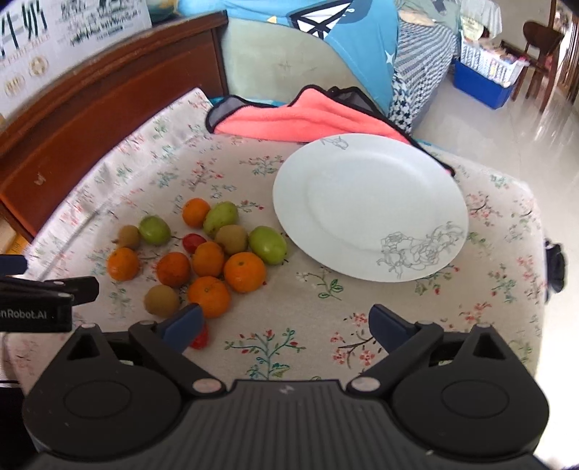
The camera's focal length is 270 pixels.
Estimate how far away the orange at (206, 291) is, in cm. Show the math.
True span ~ 3.3 cm
Endpoints: (195, 280), (225, 311)
Span in pixels = sqrt((225 - 195)**2 + (311 - 280)**2) = 43 px
Distance = focal length * true span / span in pixels = 270 * 3.3 / 43 = 20.7 cm
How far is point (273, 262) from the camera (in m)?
0.22
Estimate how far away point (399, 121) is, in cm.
44.6
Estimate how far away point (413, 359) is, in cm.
6.5
